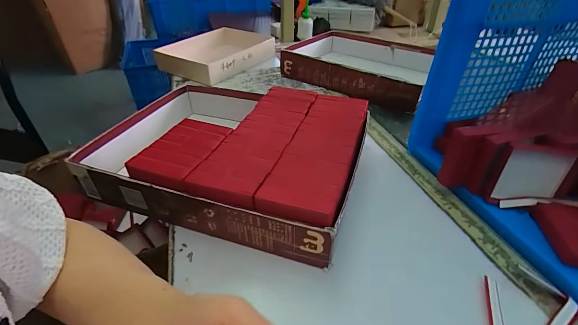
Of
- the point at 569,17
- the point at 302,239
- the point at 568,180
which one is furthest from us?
the point at 569,17

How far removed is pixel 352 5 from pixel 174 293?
46.95 inches

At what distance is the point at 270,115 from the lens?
0.489 metres

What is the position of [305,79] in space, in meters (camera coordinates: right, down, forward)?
(0.045, -0.230, 0.836)

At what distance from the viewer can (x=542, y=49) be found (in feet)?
1.602

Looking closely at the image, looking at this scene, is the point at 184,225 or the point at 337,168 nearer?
the point at 337,168

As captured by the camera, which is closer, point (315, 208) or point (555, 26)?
point (315, 208)

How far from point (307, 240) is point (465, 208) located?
0.260 meters

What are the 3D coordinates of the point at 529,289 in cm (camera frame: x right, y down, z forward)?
(27.7, 14.6, 34.6)

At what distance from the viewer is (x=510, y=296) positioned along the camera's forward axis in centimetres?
33.7

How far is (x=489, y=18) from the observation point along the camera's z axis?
1.376ft

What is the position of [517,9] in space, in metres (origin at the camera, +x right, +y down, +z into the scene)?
(0.323, -0.216, 0.425)

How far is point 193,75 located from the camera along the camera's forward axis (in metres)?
0.854

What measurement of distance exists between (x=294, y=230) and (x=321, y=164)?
0.094m

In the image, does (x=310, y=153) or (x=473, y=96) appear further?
(x=473, y=96)

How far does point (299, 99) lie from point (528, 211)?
1.235 ft

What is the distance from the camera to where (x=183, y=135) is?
17.48 inches

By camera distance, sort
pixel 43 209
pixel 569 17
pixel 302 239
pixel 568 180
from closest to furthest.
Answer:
pixel 43 209, pixel 302 239, pixel 568 180, pixel 569 17

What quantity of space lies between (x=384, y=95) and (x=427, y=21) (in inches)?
29.76

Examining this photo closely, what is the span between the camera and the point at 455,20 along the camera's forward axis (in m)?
0.432

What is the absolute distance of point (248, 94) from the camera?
626 mm

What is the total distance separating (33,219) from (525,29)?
0.646 metres

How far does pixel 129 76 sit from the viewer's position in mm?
1880
